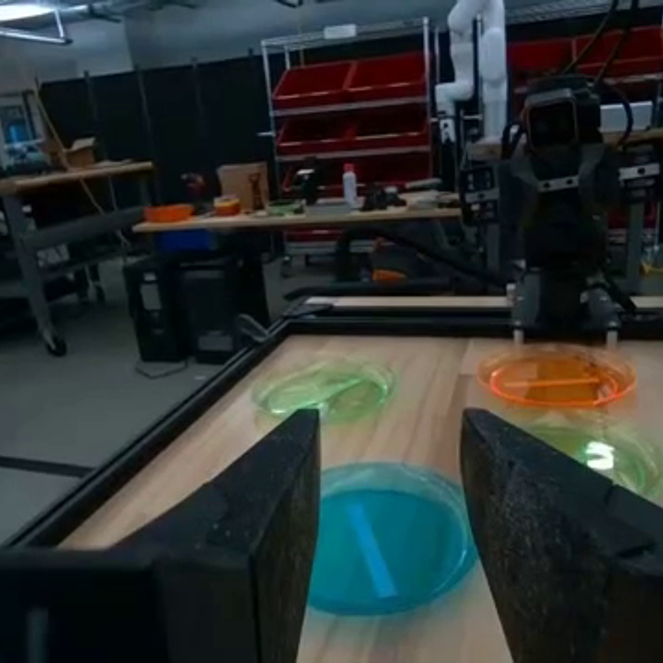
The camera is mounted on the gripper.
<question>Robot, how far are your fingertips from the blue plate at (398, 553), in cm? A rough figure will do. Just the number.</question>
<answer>31</answer>
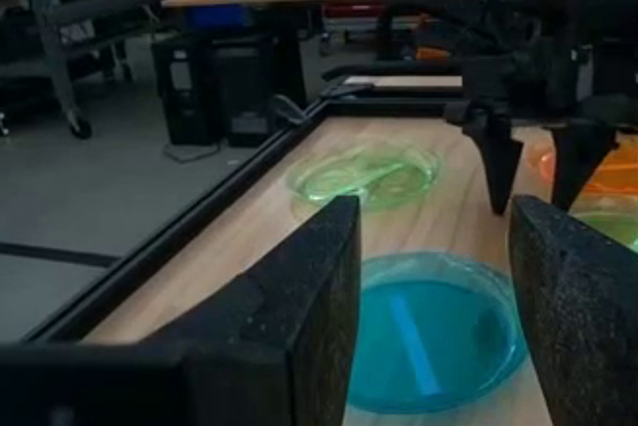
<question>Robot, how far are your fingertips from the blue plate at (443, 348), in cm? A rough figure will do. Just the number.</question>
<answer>31</answer>
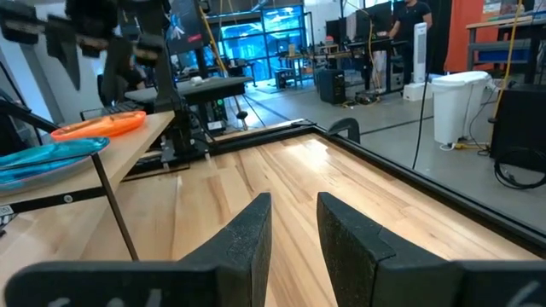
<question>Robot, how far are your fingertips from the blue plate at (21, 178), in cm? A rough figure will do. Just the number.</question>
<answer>30</answer>
